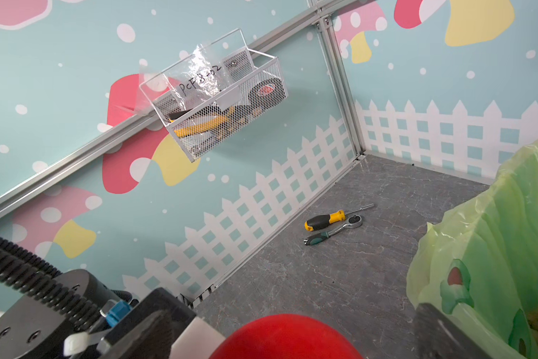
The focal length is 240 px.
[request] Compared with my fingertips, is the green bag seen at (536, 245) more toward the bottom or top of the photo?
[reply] top
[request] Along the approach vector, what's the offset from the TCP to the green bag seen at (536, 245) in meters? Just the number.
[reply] 0.117
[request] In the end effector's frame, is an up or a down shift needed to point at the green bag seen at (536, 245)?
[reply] down
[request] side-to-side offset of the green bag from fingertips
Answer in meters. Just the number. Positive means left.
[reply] -0.229
